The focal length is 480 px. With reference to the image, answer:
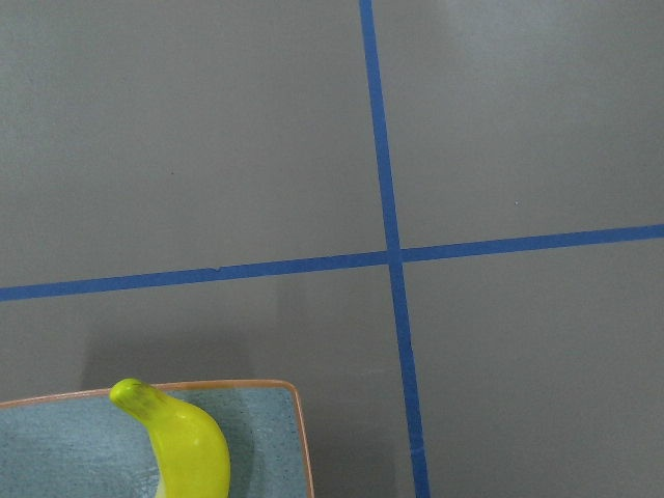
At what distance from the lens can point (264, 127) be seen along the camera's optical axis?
1.259ft

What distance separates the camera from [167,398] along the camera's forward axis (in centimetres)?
27.3

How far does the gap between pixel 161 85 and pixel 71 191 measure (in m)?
0.11

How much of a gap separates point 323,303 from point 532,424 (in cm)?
17.2

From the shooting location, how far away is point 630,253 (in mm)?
358

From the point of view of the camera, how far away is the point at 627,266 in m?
0.36

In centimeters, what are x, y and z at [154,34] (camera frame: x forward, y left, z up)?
(40.0, 14.8, 18.0)

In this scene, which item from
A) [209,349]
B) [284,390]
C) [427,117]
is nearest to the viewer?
[284,390]

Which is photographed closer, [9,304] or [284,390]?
[284,390]

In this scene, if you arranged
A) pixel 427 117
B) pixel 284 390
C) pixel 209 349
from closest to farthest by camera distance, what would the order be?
pixel 284 390
pixel 209 349
pixel 427 117

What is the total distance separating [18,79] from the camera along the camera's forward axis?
0.40 m

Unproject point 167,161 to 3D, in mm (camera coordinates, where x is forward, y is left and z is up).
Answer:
(381, 130, 71)

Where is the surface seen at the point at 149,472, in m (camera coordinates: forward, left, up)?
(0.299, 0.114, -0.138)

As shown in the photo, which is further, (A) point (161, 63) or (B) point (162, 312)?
(A) point (161, 63)

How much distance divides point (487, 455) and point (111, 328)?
28.8 cm

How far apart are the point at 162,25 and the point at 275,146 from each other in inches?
5.73

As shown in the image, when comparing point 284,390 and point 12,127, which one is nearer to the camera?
point 284,390

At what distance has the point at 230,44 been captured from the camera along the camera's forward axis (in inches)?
15.62

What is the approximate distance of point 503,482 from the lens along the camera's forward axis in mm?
335

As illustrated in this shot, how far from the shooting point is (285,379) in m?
0.35

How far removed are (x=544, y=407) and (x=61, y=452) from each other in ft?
1.06

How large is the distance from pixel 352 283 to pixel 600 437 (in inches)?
8.07

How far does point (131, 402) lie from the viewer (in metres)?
0.26
